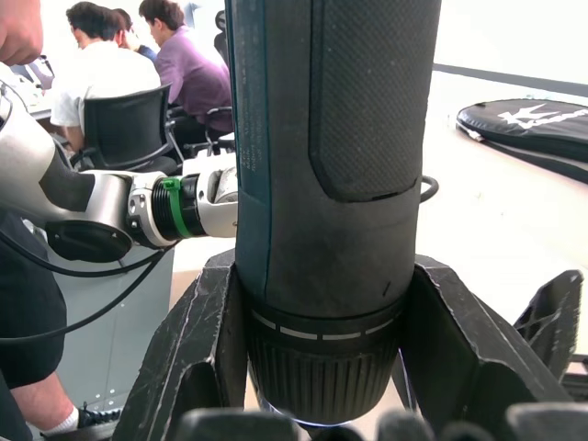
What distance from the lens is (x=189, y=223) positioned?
292 millimetres

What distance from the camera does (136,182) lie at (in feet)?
0.993

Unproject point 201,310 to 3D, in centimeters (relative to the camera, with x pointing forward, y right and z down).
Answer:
(6.5, -1.7, 1.6)

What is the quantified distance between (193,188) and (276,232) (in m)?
0.238

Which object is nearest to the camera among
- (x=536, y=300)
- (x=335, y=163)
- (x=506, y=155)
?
(x=335, y=163)

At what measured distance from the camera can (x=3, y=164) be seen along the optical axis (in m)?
0.246

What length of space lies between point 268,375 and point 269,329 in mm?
16

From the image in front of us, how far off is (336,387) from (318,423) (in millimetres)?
13

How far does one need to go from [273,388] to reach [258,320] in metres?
0.021

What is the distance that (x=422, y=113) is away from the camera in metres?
0.063

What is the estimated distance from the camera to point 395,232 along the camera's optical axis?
66 millimetres

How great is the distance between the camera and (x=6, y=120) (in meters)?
0.242

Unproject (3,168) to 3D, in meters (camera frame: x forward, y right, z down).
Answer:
(0.247, -0.203, -0.035)

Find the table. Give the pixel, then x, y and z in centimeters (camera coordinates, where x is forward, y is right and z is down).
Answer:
[505, 211], at (43.3, 25.4, -0.9)

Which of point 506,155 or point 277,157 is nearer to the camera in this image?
point 277,157

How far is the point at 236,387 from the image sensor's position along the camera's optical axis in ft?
0.217

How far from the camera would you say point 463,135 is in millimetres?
714

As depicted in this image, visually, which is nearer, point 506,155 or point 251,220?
point 251,220
